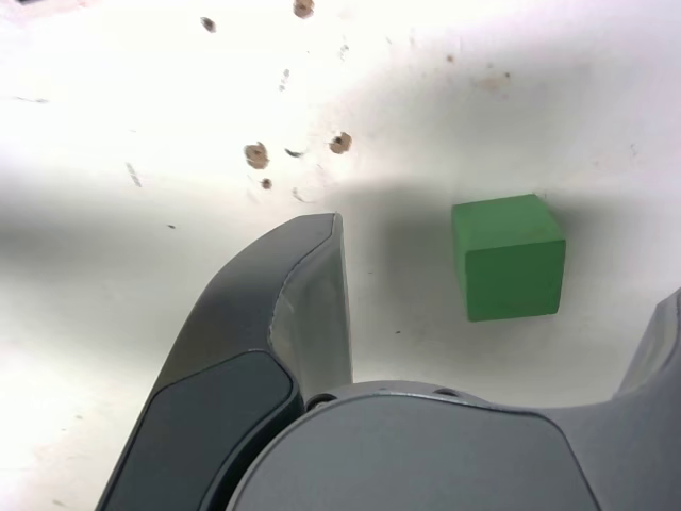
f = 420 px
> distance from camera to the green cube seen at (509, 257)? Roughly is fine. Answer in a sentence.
The photo places the green cube seen at (509, 257) at a depth of 7 inches.
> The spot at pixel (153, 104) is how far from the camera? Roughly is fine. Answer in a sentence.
Along the camera's viewing axis, the spot at pixel (153, 104) is 7 inches out.
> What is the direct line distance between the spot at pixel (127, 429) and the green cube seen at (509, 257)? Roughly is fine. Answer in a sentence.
The segment joining the spot at pixel (127, 429) and the green cube seen at (509, 257) has a length of 13 inches.
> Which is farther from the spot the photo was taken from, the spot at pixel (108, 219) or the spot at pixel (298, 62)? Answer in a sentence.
In this photo, of the spot at pixel (108, 219) and the spot at pixel (298, 62), the more distant one is the spot at pixel (108, 219).
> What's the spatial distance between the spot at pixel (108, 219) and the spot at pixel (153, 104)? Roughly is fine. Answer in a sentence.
The actual distance between the spot at pixel (108, 219) and the spot at pixel (153, 104) is close to 3 inches.
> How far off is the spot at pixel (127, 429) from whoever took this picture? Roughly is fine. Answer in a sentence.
Judging by eye, the spot at pixel (127, 429) is 13 inches from the camera.
